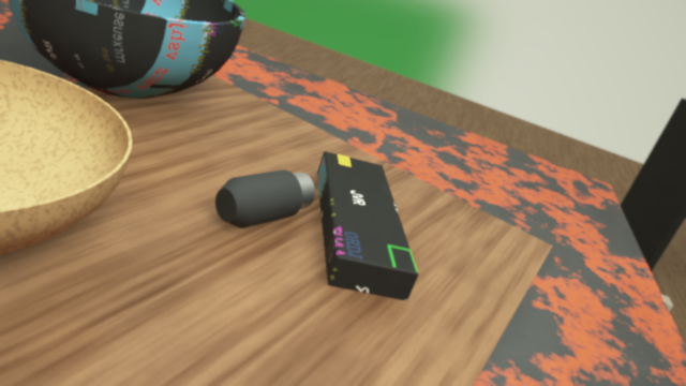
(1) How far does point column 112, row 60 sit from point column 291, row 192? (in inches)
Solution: About 5.0 inches
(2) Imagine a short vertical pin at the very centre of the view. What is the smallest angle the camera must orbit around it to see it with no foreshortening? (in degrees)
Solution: About 25°
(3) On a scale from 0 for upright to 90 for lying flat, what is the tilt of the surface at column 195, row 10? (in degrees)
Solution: About 9°
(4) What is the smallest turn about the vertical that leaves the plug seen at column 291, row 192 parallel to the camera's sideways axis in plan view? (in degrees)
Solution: About 47°
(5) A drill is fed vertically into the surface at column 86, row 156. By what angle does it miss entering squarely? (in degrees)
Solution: About 43°
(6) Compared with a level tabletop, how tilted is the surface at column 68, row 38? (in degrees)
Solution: About 75°
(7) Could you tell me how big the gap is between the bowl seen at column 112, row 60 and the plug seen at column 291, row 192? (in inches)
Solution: About 3.7 inches
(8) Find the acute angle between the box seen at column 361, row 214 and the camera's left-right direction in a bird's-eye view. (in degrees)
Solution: About 85°
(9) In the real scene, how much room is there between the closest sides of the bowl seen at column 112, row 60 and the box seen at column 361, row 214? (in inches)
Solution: About 3.3 inches
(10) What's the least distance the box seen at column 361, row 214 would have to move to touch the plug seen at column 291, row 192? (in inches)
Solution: About 0.3 inches
